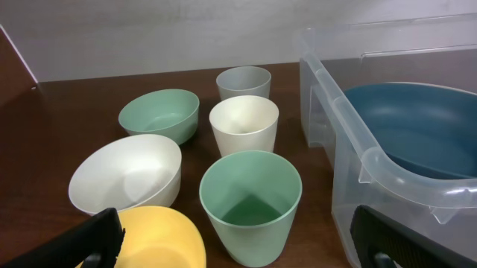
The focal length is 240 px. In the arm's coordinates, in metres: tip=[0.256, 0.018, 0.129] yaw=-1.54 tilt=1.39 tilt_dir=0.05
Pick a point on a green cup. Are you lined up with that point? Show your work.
Green cup: at (250, 183)
Where the gripper would land if lowered vertically: below the image
Offset right in the image ≈ 0.003 m
Offset up in the image ≈ 0.102 m
Image right, in the arm's axes = (cos(yaw), sin(yaw)) = (cos(-1.54), sin(-1.54)) = (0.031, -1.000)
Image up, in the arm's axes = (-sin(yaw), cos(yaw)) = (1.000, 0.031)
Move = offset right * image right + offset up * image up = 0.003 * (0.031, -1.000) + 0.102 * (1.000, 0.031) = (0.102, 0.000) m
New position = tip + move = (0.256, 0.018) + (0.102, 0.000) = (0.358, 0.018) m
Length of the move = sqrt(0.102^2 + 0.000^2) = 0.102 m
Lined up (within 0.02 m)? 0.102 >= 0.02, so no
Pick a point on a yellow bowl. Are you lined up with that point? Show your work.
Yellow bowl: at (162, 244)
Where the gripper would land if lowered vertically: below the image
Offset right in the image ≈ -0.085 m
Offset up in the image ≈ 0.067 m
Image right, in the arm's axes = (cos(yaw), sin(yaw)) = (cos(-1.54), sin(-1.54)) = (0.031, -1.000)
Image up, in the arm's axes = (-sin(yaw), cos(yaw)) = (1.000, 0.031)
Move = offset right * image right + offset up * image up = -0.085 * (0.031, -1.000) + 0.067 * (1.000, 0.031) = (0.064, 0.087) m
New position = tip + move = (0.256, 0.018) + (0.064, 0.087) = (0.320, 0.105) m
Length of the move = sqrt(0.064^2 + 0.087^2) = 0.108 m
Lined up (within 0.02 m)? 0.108 >= 0.02, so no
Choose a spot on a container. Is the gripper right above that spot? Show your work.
Container: at (418, 50)
Where the gripper would land if lowered vertically: below the image
Offset right in the image ≈ 0.235 m
Offset up in the image ≈ 0.268 m
Image right, in the arm's axes = (cos(yaw), sin(yaw)) = (cos(-1.54), sin(-1.54)) = (0.031, -1.000)
Image up, in the arm's axes = (-sin(yaw), cos(yaw)) = (1.000, 0.031)
Move = offset right * image right + offset up * image up = 0.235 * (0.031, -1.000) + 0.268 * (1.000, 0.031) = (0.275, -0.227) m
New position = tip + move = (0.256, 0.018) + (0.275, -0.227) = (0.531, -0.209) m
Length of the move = sqrt(0.275^2 + (-0.227)^2) = 0.357 m
Lined up (within 0.02 m)? 0.357 >= 0.02, so no
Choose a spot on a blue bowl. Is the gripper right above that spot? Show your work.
Blue bowl: at (419, 115)
Where the gripper would land if lowered vertically: below the image
Offset right in the image ≈ 0.237 m
Offset up in the image ≈ 0.223 m
Image right, in the arm's axes = (cos(yaw), sin(yaw)) = (cos(-1.54), sin(-1.54)) = (0.031, -1.000)
Image up, in the arm's axes = (-sin(yaw), cos(yaw)) = (1.000, 0.031)
Move = offset right * image right + offset up * image up = 0.237 * (0.031, -1.000) + 0.223 * (1.000, 0.031) = (0.230, -0.230) m
New position = tip + move = (0.256, 0.018) + (0.230, -0.230) = (0.486, -0.212) m
Length of the move = sqrt(0.230^2 + (-0.230)^2) = 0.325 m
Lined up (within 0.02 m)? 0.325 >= 0.02, so no
